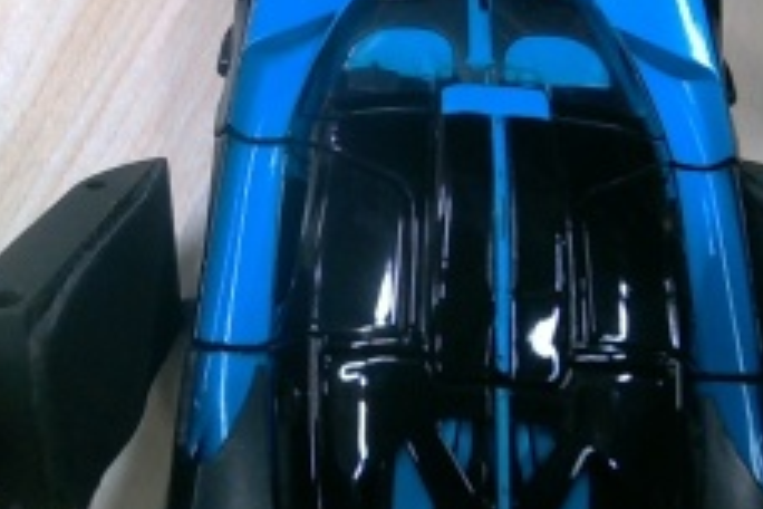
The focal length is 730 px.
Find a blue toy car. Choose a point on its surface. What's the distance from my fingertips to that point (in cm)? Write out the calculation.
Where the fingertips would meet: at (430, 206), depth ≈ 11.4 cm
Blue toy car: at (473, 370), depth ≈ 6.3 cm
Forward = object depth - fingertip depth = 6.3 - 11.4 = -5.1 cm
Right of the fingertips ≈ 0.0 cm
Down from the fingertips ≈ 1.1 cm
Total distance = sqrt(forward^2 + right^2 + down^2) = sqrt((-5.1)^2 + 0.0^2 + 1.1^2) = 5.2 cm
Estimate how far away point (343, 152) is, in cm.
7.4
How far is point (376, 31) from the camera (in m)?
0.085
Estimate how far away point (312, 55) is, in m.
0.085
